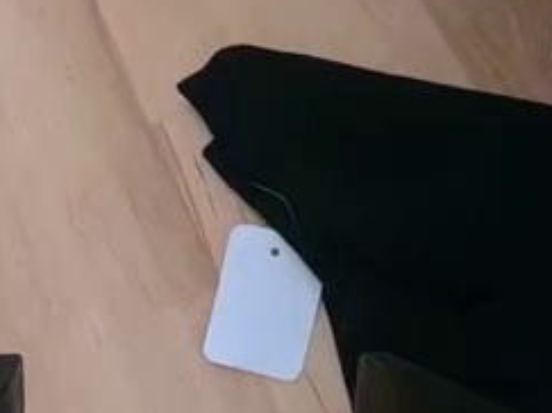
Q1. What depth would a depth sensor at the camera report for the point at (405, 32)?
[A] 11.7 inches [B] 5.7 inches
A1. A

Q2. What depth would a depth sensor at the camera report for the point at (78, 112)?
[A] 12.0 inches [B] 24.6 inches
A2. A

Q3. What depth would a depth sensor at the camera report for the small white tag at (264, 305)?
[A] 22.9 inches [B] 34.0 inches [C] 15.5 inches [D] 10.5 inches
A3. D

